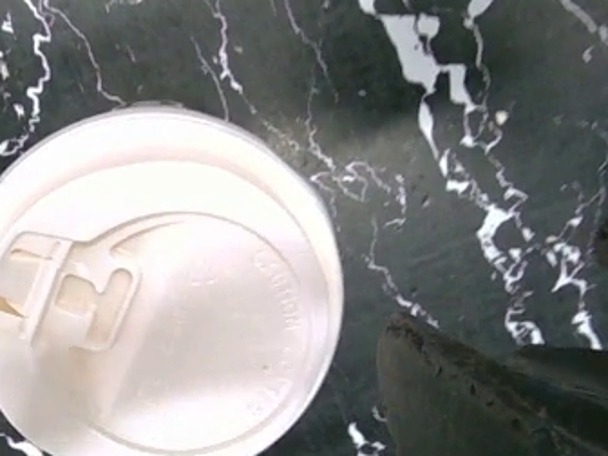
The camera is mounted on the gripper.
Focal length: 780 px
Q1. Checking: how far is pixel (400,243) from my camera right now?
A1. about 306 millimetres

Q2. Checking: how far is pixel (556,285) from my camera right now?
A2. about 323 millimetres

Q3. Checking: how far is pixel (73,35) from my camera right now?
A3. about 259 millimetres

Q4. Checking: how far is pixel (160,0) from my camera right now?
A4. about 261 millimetres

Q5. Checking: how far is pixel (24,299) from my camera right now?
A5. about 160 millimetres

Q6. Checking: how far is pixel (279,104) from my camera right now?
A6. about 280 millimetres

